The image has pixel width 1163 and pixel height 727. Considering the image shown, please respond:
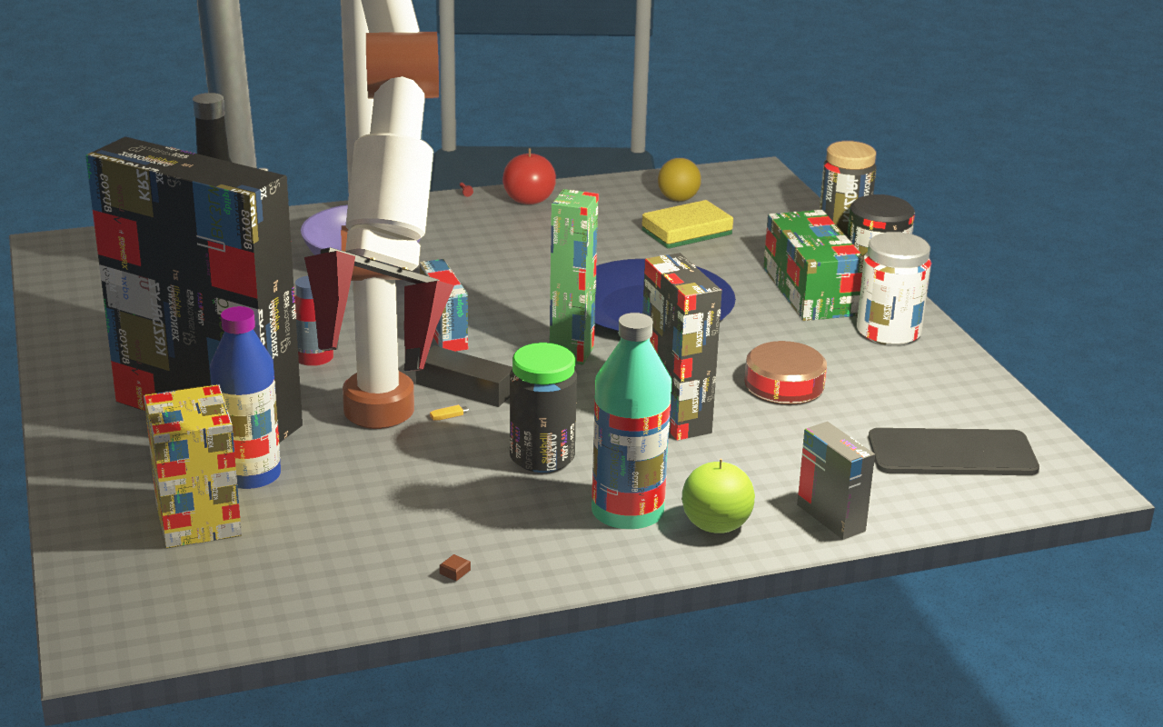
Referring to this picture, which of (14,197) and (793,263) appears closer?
(793,263)

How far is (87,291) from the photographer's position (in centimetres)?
201.4

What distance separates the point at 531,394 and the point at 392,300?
180 millimetres

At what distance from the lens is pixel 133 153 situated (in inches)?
65.63

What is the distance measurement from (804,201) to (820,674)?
86.9cm

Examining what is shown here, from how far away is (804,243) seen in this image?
1.998m

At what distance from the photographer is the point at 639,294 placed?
79.87 inches

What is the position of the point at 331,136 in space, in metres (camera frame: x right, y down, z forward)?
(-0.688, -0.623, 4.775)

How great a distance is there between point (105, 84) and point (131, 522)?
3754mm

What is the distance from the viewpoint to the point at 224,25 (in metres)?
1.794

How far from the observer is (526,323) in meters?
1.967

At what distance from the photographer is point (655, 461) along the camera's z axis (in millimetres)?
1584

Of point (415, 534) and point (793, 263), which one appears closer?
point (415, 534)

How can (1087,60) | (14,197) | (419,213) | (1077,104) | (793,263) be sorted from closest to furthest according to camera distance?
(419,213) → (793,263) → (14,197) → (1077,104) → (1087,60)

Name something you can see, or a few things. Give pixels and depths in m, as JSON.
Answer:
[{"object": "phone", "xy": [953, 452], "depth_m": 1.728}, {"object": "block", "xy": [454, 567], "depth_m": 1.529}]

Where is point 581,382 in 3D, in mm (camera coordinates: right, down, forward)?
(0, 20, 1852)

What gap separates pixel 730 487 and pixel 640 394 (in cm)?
12.2

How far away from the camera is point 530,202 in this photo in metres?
2.242
